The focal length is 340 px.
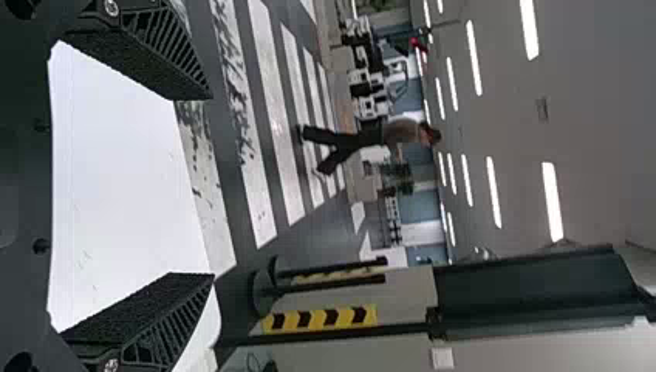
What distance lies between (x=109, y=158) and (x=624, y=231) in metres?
3.328

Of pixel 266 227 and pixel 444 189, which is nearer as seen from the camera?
pixel 266 227

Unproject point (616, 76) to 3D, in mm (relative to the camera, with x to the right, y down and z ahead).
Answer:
(2016, -768, 2372)

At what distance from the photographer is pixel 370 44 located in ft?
28.381

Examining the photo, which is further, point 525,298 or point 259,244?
point 259,244

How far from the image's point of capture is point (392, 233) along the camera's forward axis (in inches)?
564.38

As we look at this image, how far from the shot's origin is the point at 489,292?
1370mm

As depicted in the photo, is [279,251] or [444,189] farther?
[444,189]

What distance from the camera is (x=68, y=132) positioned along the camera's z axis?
0.374 m

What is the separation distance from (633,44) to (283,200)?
280.5 centimetres

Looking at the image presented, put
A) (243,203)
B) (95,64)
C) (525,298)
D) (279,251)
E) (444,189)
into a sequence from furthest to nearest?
(444,189) > (279,251) > (243,203) > (525,298) > (95,64)

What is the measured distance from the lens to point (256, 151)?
269.7 cm

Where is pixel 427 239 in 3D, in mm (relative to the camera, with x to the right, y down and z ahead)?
(3951, 2295, 14055)

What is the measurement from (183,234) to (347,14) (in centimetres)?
1049.7

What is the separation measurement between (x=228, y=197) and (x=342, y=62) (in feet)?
16.541

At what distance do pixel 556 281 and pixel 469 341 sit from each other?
0.939 m

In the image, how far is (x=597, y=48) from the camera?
8.303ft

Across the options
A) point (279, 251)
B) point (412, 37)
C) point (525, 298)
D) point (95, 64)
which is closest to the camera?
point (95, 64)

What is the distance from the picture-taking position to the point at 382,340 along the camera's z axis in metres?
2.143

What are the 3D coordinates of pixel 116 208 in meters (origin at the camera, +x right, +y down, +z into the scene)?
(-0.273, 0.030, 0.420)

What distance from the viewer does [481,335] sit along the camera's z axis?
4.598ft

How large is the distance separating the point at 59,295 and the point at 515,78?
489.3cm

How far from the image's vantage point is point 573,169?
10.375 ft
